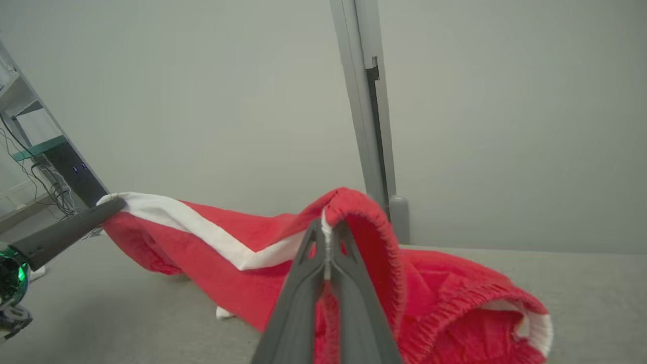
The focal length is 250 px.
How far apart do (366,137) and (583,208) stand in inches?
15.71

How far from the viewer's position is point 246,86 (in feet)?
1.682

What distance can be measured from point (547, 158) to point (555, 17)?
0.202m

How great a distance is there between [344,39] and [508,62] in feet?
0.803

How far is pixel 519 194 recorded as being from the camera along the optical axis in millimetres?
443

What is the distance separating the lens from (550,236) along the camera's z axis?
1.524 ft

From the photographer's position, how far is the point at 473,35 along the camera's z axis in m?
0.339

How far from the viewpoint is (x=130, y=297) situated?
10.21 inches

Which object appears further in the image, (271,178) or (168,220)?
(271,178)

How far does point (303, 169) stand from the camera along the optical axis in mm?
585

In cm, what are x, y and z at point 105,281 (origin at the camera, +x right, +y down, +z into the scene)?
(-26.7, 9.6, 30.0)

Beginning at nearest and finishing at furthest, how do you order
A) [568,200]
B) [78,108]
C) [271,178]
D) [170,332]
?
[170,332]
[568,200]
[271,178]
[78,108]

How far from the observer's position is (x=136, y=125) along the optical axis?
693mm

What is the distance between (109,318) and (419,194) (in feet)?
1.687

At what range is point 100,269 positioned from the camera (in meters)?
0.331

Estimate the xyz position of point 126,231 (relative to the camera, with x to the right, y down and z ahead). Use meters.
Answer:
(-0.190, 0.027, 0.239)

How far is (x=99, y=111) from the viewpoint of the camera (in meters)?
0.715

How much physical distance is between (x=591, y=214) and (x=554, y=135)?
17.2 centimetres

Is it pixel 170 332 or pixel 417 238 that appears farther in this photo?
pixel 417 238

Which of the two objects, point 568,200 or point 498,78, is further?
point 568,200

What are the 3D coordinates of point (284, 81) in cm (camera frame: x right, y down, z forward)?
(-7.3, -23.4, 47.8)

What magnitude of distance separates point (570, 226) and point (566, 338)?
43.6 cm

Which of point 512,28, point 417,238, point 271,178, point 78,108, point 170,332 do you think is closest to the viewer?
point 170,332
